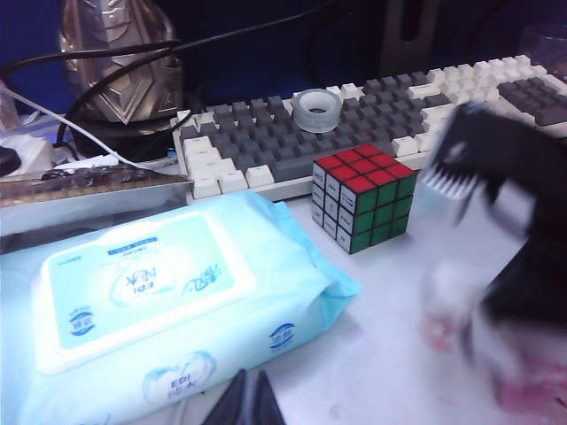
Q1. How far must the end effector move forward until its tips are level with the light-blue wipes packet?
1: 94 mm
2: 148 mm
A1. 1

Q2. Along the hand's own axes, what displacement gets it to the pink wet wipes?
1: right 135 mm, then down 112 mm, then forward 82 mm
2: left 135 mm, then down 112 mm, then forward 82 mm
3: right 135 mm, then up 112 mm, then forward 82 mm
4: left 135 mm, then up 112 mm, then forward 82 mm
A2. 1

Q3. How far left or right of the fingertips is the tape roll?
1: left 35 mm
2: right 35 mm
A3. 2

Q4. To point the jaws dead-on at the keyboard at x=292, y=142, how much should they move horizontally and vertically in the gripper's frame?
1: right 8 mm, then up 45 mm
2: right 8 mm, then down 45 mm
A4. 2

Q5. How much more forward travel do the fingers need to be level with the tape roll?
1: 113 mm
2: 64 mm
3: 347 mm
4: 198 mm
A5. 3

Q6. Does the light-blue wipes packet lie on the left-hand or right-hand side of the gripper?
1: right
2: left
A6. 2

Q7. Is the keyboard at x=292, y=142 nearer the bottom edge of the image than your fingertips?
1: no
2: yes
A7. 1

